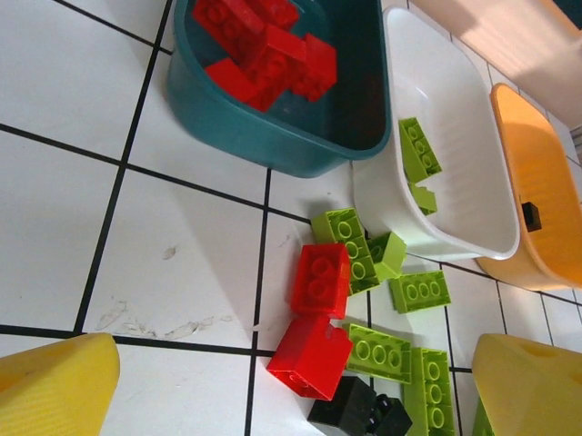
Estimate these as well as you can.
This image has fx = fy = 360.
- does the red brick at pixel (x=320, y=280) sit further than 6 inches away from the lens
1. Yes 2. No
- 1. Yes
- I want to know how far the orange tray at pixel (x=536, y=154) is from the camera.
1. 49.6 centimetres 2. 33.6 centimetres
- 1. 49.6 centimetres
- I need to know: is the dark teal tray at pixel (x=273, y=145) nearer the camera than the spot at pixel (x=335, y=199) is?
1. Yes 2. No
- 1. Yes
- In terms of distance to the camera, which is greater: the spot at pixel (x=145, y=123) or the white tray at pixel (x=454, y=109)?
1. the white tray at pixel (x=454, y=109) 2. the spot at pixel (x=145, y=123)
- 1. the white tray at pixel (x=454, y=109)
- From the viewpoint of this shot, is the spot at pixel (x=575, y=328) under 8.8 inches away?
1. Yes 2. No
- 2. No
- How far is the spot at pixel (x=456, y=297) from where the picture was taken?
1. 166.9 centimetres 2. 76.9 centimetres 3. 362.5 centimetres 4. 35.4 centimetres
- 4. 35.4 centimetres
